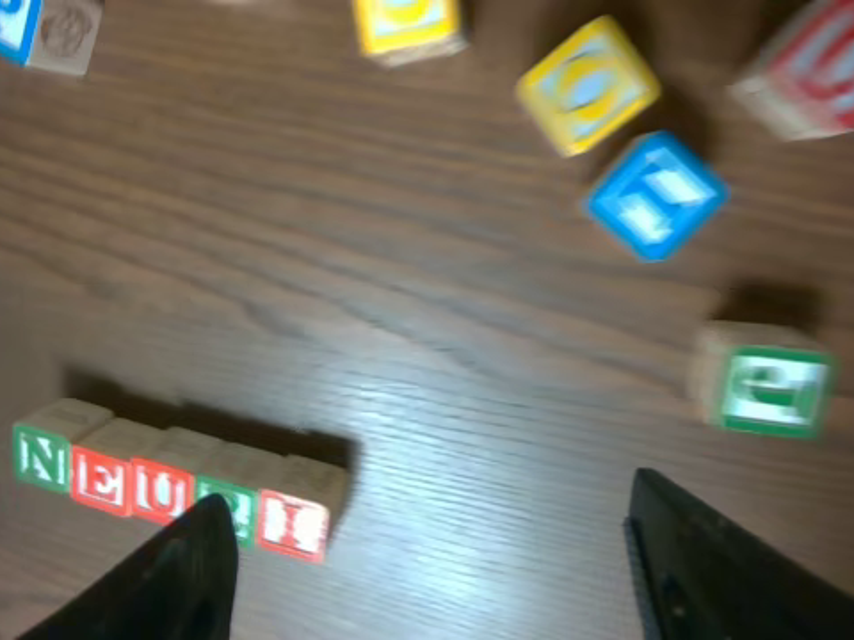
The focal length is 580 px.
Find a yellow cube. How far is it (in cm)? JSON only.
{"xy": [589, 86], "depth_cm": 17.6}
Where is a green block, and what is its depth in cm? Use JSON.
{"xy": [776, 376], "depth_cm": 18.8}
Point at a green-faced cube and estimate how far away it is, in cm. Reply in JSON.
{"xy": [48, 432], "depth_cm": 25.8}
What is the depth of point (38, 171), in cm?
25.7
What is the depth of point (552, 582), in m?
0.259
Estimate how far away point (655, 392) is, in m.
0.227
